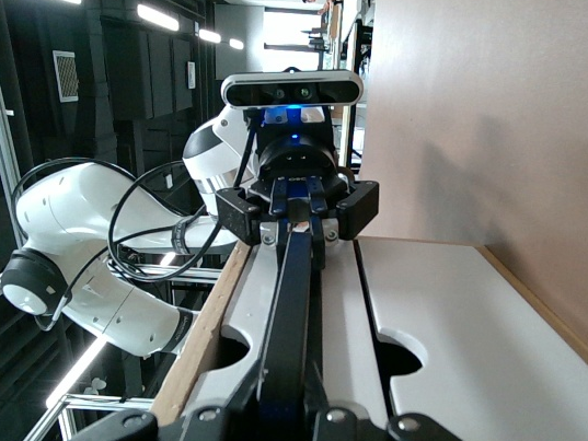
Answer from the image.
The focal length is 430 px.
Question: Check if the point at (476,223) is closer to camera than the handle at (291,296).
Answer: no

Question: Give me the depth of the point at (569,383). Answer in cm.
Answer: 18.1cm

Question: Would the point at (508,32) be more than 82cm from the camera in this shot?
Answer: no

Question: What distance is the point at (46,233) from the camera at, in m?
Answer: 0.558m

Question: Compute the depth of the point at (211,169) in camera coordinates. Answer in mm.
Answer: 451mm

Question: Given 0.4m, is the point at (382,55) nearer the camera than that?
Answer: no

